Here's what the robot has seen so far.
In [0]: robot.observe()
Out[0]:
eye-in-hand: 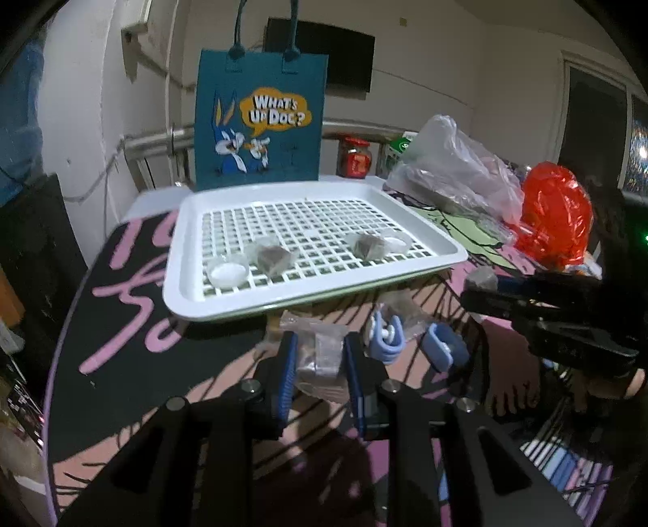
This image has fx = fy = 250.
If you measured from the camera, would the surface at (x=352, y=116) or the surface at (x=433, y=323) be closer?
the surface at (x=433, y=323)
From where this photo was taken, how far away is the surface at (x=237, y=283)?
approx. 21.3 cm
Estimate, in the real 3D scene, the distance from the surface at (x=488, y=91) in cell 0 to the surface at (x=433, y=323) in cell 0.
approx. 280.9 cm
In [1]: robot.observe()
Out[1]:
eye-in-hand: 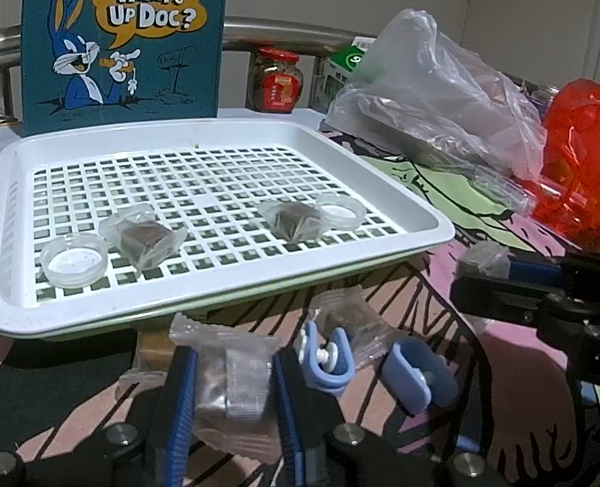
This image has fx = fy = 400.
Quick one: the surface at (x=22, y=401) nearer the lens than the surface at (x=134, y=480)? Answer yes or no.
no
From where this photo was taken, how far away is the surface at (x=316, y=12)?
approx. 171.7 cm
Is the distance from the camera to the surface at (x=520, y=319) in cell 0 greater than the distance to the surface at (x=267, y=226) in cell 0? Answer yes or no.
no
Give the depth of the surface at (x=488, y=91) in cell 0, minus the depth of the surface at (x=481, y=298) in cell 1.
139.1 cm
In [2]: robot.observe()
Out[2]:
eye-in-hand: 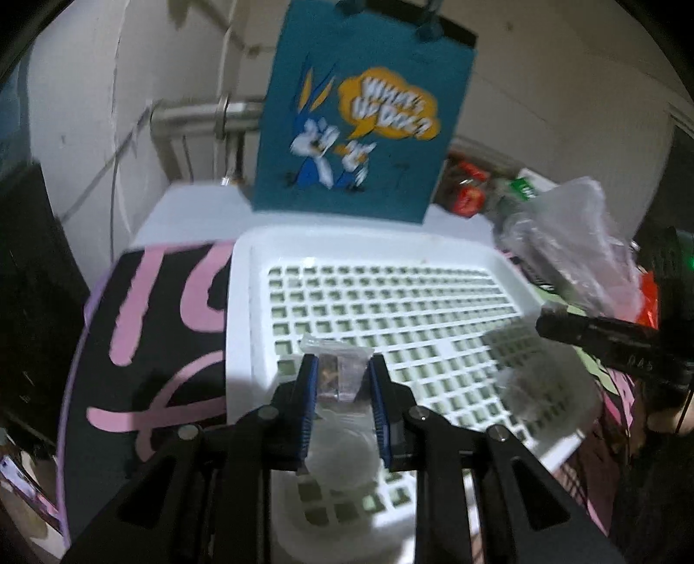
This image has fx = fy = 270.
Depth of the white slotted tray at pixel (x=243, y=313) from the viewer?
approx. 15.5 cm
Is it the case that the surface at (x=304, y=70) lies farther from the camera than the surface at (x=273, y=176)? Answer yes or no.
no
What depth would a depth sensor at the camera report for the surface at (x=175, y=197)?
approx. 31.3 cm
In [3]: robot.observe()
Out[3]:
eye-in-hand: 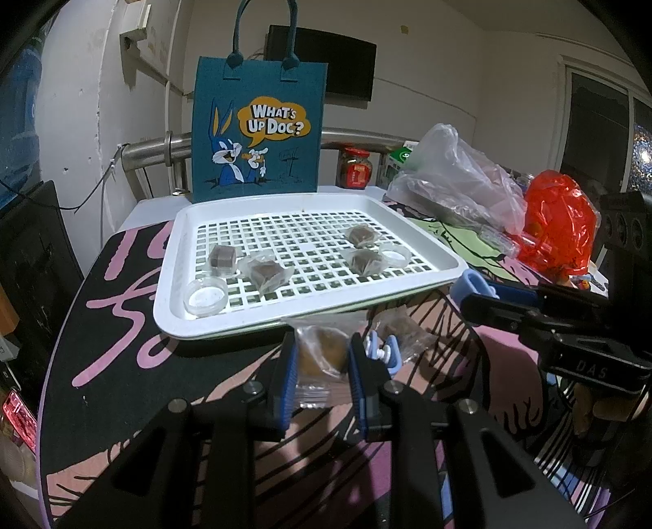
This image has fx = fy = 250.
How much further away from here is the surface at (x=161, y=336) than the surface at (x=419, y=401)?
approx. 10.6 cm
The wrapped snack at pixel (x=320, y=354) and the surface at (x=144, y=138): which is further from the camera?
the surface at (x=144, y=138)
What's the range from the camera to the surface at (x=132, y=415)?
approx. 11.4 cm
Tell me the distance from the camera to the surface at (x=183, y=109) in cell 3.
approx. 106.6 cm
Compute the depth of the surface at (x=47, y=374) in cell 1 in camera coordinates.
approx. 15.6 cm
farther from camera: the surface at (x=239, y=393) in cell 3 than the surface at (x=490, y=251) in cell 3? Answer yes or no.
no
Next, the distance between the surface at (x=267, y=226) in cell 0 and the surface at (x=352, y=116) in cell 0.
approx. 166.3 cm
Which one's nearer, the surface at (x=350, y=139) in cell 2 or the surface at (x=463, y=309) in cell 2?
the surface at (x=463, y=309) in cell 2
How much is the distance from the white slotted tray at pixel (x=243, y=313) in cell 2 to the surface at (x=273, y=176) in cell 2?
approx. 21.7 cm
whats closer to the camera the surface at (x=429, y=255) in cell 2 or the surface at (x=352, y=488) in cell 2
the surface at (x=352, y=488) in cell 2
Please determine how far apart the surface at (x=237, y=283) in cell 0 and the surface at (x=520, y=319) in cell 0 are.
approx. 22.2 cm
